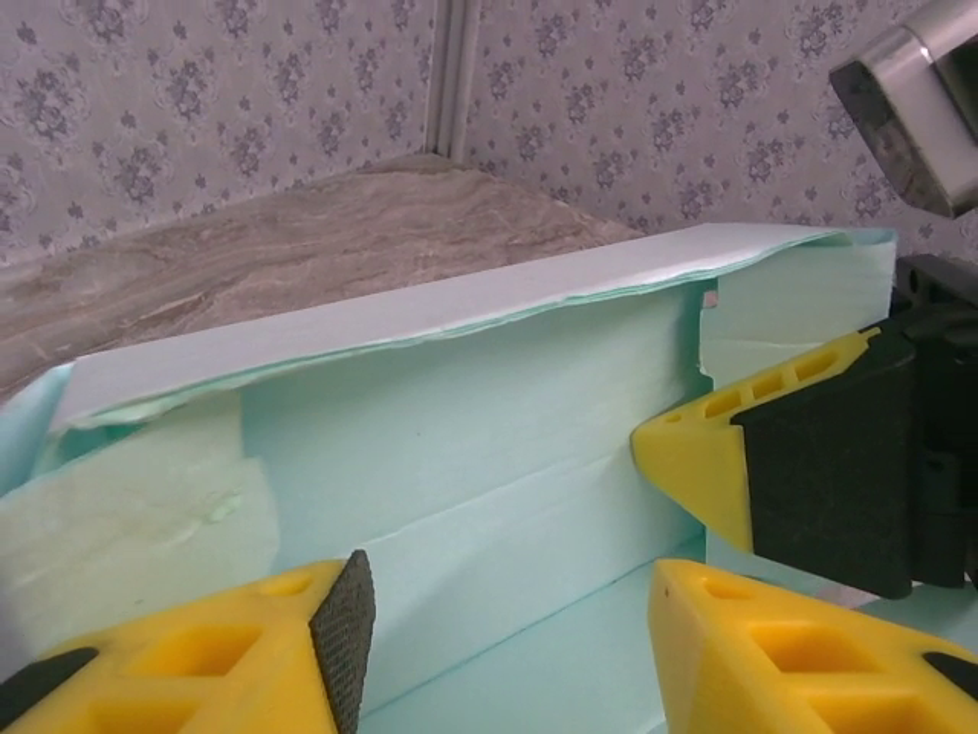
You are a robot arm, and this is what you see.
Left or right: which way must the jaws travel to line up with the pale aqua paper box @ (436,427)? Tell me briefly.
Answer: From what I can see, left.
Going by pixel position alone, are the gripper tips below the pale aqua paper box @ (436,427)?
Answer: Yes.
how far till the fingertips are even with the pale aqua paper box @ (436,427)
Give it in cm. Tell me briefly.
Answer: 4.3cm in the pointing direction.
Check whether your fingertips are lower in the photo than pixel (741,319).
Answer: Yes.
